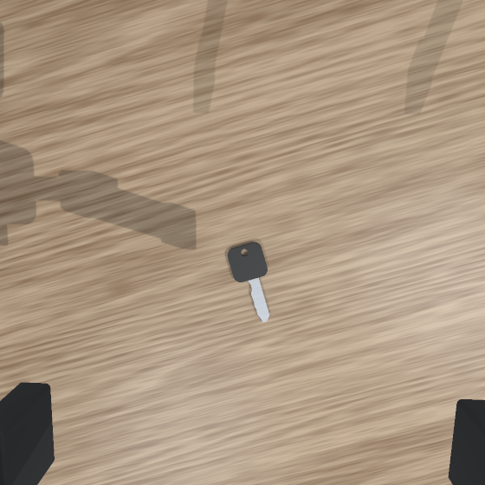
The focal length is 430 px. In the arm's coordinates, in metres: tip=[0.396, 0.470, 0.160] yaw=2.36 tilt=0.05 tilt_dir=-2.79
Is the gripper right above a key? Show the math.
Key: at (250, 273)
Spot straight below the gripper: (248, 287)
Error right in the image ≈ 0.001 m
Error up in the image ≈ 0.008 m
Image right, in the arm's axes = (cos(yaw), sin(yaw)) = (cos(2.36), sin(2.36)) = (-0.710, 0.704)
Image up, in the arm's axes = (-sin(yaw), cos(yaw)) = (-0.704, -0.710)
Move = error right × image right + error up × image up = 0.001 × (-0.710, 0.704) + 0.008 × (-0.704, -0.710) = (-0.006, -0.005) m
New position = tip + move = (0.396, 0.470) + (-0.006, -0.005) = (0.390, 0.465) m
Distance to move = √((-0.006)² + (-0.005)²) = 0.008 m
Lined up (within 0.02 m)? 0.008 < 0.02, so yes
